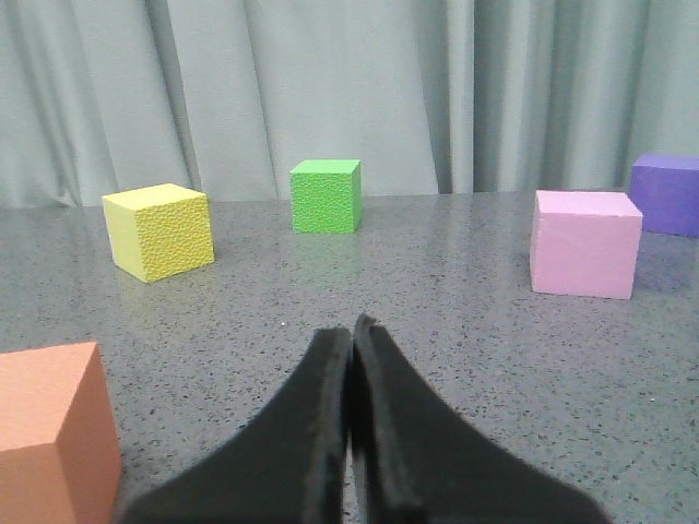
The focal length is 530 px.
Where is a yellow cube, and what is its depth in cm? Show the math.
Pixel: (158, 224)
Edges: (111, 241), (209, 223)
Apparent size = sqrt((209 - 111)**2 + (241 - 223)**2) = 100 px
Physical size ~ 8.2 cm
Distance = focal length * physical size / apparent size = 530 * 8.2 / 100 = 43.5 cm
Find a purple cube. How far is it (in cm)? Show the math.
Pixel: (663, 190)
Edges: (664, 156), (664, 231)
Apparent size = 231 - 156 = 75 px
Physical size ~ 7.0 cm
Distance = focal length * physical size / apparent size = 530 * 7.0 / 75 = 49.5 cm
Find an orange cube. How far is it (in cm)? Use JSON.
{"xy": [59, 442], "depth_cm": 16.0}
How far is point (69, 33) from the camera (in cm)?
59.1
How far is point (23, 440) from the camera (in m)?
0.156
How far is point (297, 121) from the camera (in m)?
0.632
